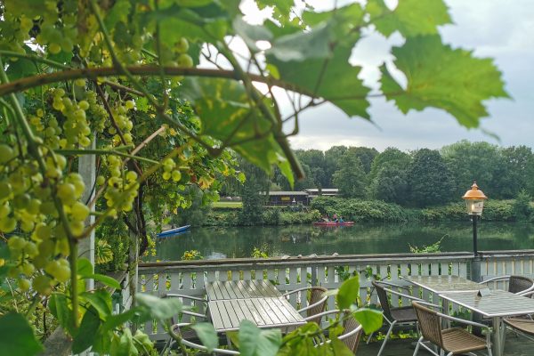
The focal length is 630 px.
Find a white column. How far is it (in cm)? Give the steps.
Position in the image: (85, 198)
Edge pixels: (87, 287), (94, 140)
Apparent size = sqrt((94 - 87)^2 + (287 - 140)^2) = 147 px
Actual size: about 107.8 cm
Distance = focal length * actual size / apparent size = 630 * 107.8 / 147 = 462.0 cm
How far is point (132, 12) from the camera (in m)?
3.892
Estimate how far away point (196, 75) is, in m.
3.880
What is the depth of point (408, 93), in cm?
388.0
